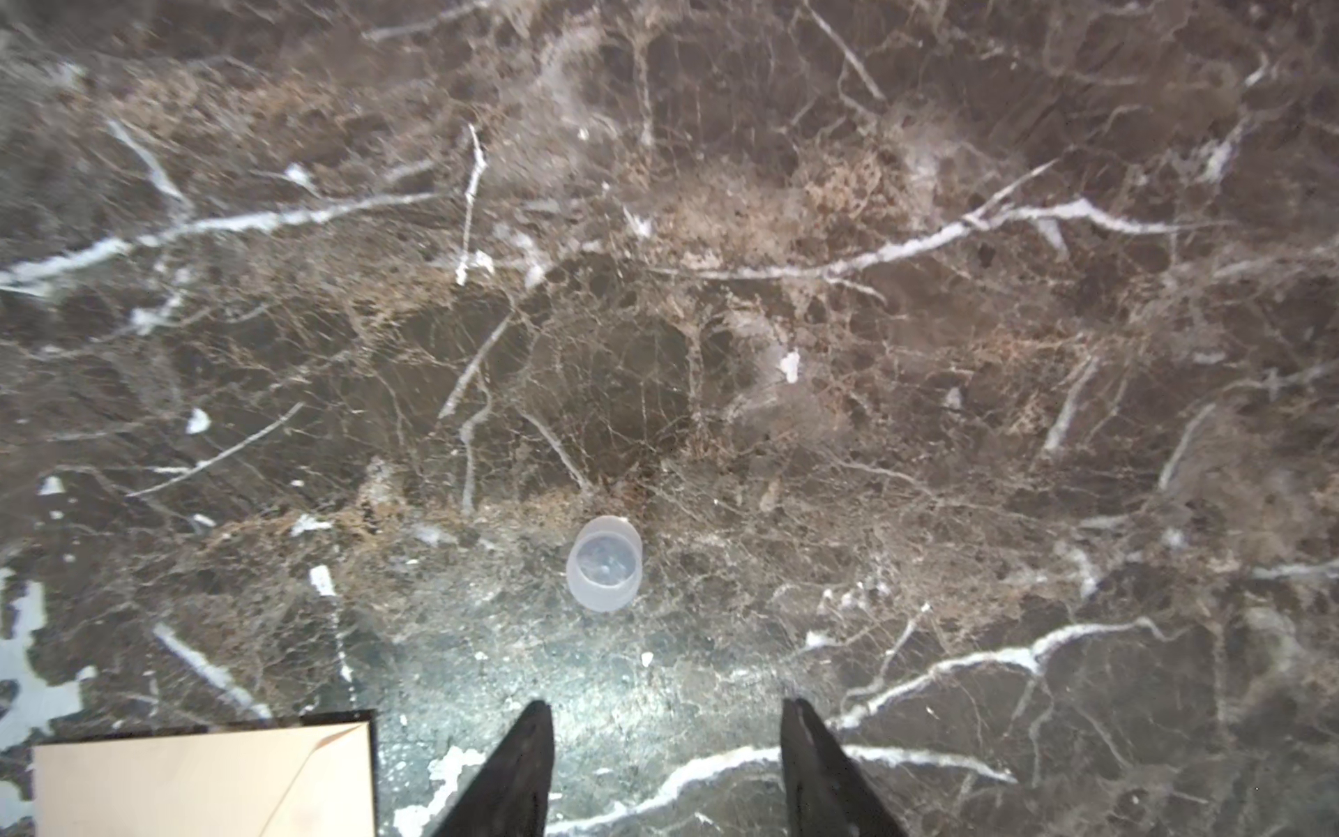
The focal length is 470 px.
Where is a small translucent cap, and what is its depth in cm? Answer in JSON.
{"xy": [603, 563], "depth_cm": 16.0}
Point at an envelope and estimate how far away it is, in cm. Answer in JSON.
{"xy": [203, 780], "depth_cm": 16.5}
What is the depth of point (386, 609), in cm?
17.2
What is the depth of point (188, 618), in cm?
16.6
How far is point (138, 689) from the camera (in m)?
0.17
